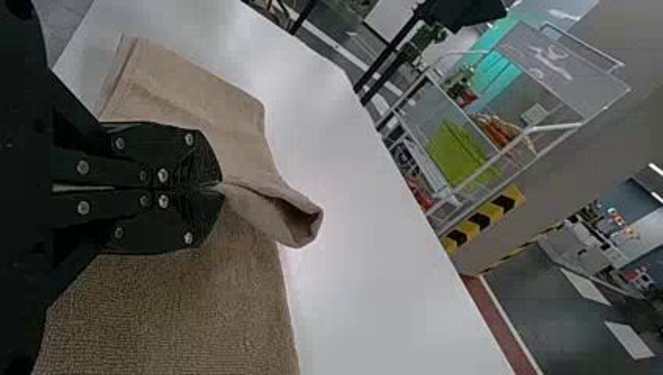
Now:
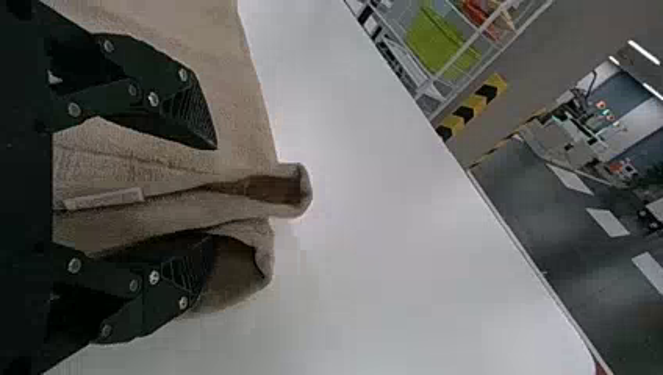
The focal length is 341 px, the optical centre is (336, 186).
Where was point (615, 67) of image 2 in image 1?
[623, 175]
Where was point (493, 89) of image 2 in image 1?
[510, 201]
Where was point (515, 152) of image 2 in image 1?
[528, 253]
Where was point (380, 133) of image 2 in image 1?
[422, 330]
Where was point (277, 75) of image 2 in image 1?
[318, 273]
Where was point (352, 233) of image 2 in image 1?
out of view
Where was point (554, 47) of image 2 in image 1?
[571, 167]
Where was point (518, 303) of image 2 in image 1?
out of view
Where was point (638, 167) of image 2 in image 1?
[655, 278]
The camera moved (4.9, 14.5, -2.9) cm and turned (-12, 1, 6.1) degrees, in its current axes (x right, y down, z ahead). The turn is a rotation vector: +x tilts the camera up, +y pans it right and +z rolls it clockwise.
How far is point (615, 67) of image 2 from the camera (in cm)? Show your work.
Match in image 1: (623, 175)
Lens distortion: small
Without the rotation = (623, 175) rotated by (12, -1, -6.1) degrees = (617, 71)
Shift in y = 71 - 67 = 4 px, too small to triangulate
Depth by eye ≈ 871.2 cm
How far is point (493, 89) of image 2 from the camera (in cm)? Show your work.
Match in image 1: (510, 201)
Lens distortion: small
Without the rotation = (510, 201) rotated by (12, -1, -6.1) degrees = (502, 111)
Shift in y = 111 - 89 = 22 px
Pixels from centre = 111 - 186 = -75 px
Depth = (focal length · move down - pixels from centre · move ahead) / shift = (341 · 14.5 - (-75) · (-2.9)) / 22 = (4944.5 - 217.5) / 22 = 4727 / 22 = 214.9 cm
